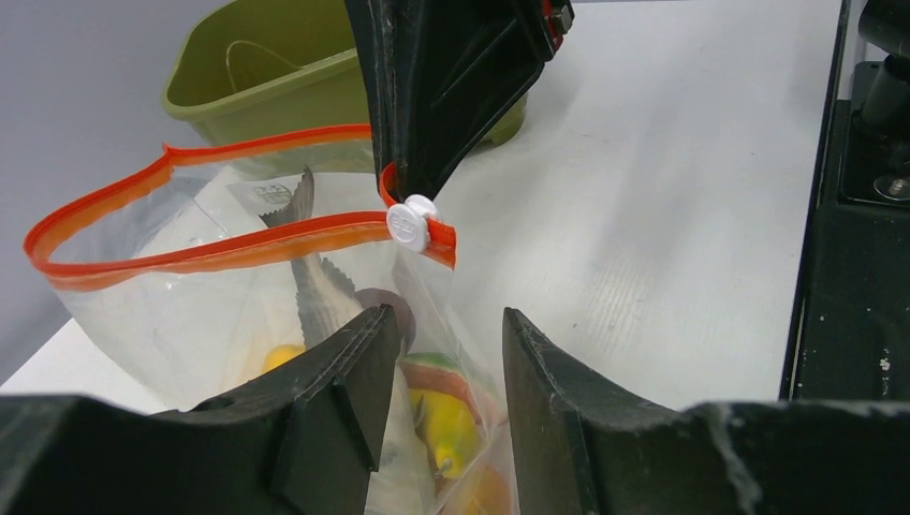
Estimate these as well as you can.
<question>How far do I need to slide sideways to line up with the white slider @ (411, 225)?</question>
<answer>Left 10 millimetres</answer>
